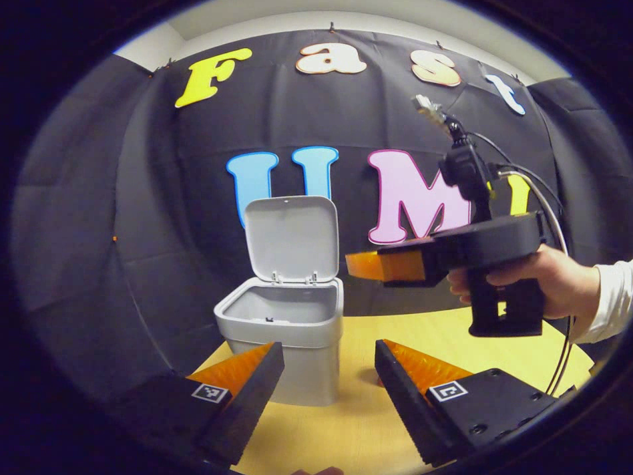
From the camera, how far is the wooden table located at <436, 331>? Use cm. 56.5
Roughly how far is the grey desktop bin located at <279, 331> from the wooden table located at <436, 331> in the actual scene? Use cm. 57.2
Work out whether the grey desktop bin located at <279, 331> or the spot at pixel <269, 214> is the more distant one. spot at pixel <269, 214>
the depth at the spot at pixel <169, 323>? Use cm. 62.3
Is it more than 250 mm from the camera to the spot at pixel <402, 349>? no
